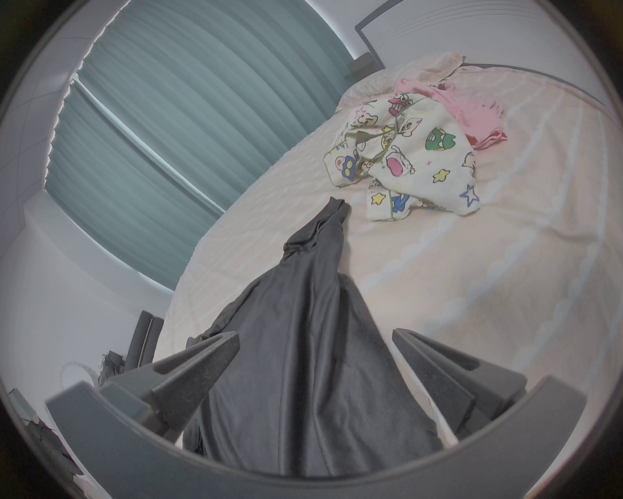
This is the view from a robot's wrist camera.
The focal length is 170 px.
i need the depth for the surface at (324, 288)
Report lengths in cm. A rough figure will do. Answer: It's roughly 20 cm from the lens.
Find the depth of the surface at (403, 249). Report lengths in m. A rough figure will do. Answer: 0.18 m or so.
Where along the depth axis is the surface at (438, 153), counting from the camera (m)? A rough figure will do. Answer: Approximately 0.17 m.
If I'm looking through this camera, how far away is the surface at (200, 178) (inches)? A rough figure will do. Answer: 50 in.
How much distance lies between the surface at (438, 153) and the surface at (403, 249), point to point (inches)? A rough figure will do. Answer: Just about 6 in.
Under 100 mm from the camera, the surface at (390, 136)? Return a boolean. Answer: False
